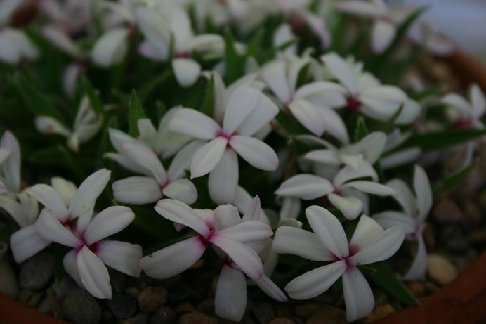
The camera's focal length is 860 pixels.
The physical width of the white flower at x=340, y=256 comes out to 2.6 cm.
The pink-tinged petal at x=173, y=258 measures 0.6 cm across.
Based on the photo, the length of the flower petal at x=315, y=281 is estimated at 1.4 cm.
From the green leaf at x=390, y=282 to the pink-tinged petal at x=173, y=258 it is 5.4 cm.
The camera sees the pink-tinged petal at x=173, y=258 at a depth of 18.4 cm.
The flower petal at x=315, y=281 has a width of 0.5 cm.
